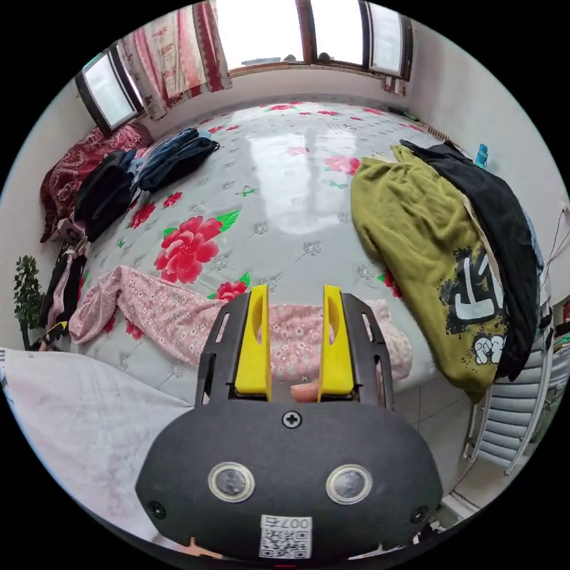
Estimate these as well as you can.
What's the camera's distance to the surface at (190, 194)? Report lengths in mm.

approx. 380 mm

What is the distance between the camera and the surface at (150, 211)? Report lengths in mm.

approx. 389 mm

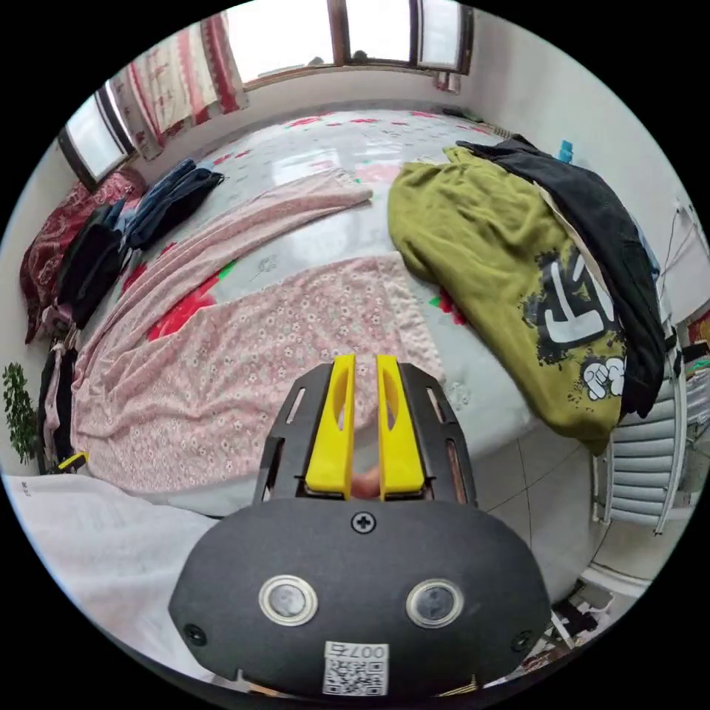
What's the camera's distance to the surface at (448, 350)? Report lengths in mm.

approx. 211 mm

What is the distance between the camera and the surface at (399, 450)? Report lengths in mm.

approx. 68 mm

